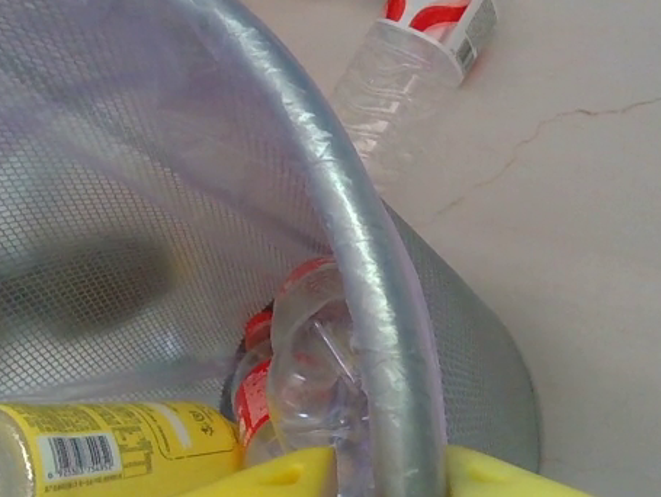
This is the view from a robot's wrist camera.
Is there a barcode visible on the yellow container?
Yes, there is
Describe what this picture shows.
A close view over the rim of a lined mesh bin shows a yellow container and clear plastic bottles with red parts inside, another clear bottle on the pale surface outside, and yellow gripper tips at the bottom edge.
What's the camera depth reading for the yellow can seen at column 60, row 459 (cm)?
21
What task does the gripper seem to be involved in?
Putting trash in a bin
